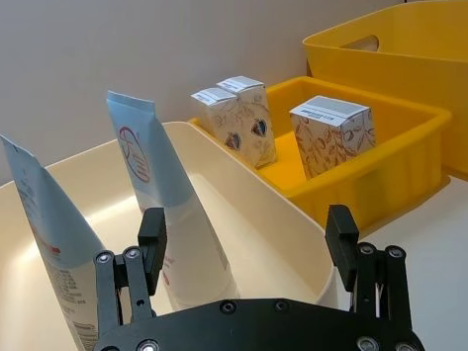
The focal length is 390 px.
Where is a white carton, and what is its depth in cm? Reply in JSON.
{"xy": [334, 131], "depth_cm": 30.0}
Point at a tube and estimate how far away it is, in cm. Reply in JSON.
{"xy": [68, 244], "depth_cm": 19.8}
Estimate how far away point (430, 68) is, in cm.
33.4
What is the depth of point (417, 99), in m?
0.365
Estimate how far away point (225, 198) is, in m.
0.399
